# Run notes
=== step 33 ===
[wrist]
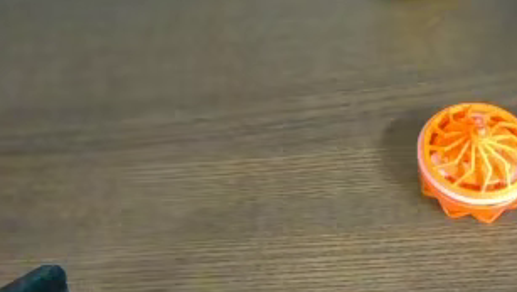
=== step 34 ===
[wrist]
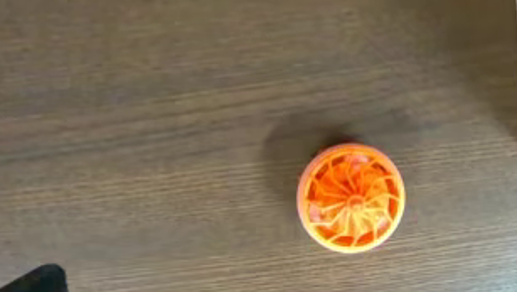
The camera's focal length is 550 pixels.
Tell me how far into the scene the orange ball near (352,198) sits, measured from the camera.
Somewhere near 257 millimeters.
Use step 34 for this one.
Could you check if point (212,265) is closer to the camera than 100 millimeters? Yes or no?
no
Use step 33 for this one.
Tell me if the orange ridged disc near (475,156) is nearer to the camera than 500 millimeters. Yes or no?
yes
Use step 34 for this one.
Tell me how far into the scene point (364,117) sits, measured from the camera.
The depth is 282 millimeters.
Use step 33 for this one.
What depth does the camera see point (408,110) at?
I'd estimate 279 millimeters.
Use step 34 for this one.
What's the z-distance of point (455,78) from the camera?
That's 279 millimeters.
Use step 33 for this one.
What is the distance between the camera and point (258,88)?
Estimated at 309 millimeters.
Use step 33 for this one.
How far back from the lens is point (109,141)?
It's roughly 307 millimeters from the lens.
